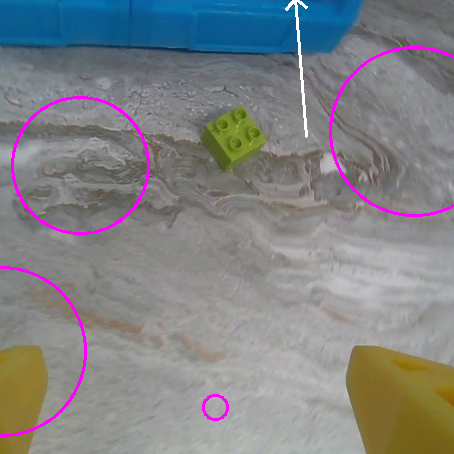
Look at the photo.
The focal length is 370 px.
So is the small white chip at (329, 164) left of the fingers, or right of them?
right
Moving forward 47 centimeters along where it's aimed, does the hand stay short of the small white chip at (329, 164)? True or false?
false
